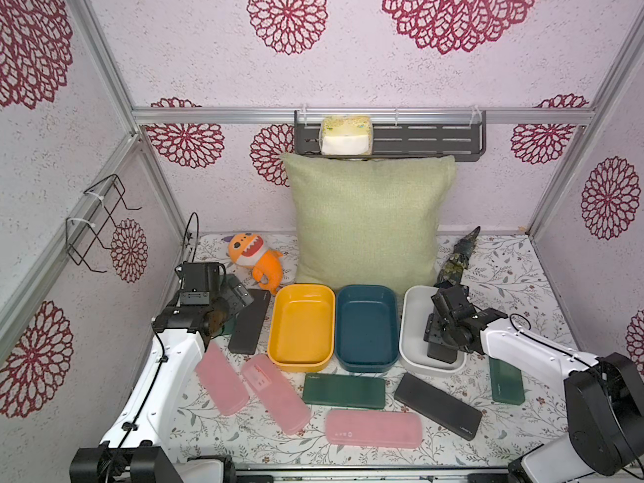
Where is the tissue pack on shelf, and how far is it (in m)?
(340, 136), 0.922 m
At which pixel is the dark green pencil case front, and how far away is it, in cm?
(361, 391), 89.5 cm
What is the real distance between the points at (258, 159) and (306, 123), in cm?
20.6
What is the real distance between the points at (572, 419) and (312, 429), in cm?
54.3
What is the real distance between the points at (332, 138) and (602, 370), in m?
0.738
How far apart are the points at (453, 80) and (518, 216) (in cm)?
55.0
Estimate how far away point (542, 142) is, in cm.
104.5
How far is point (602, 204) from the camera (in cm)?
96.1
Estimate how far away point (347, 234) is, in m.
0.929
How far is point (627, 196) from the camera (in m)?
0.876
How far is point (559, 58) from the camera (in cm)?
87.0
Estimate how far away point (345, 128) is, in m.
0.925
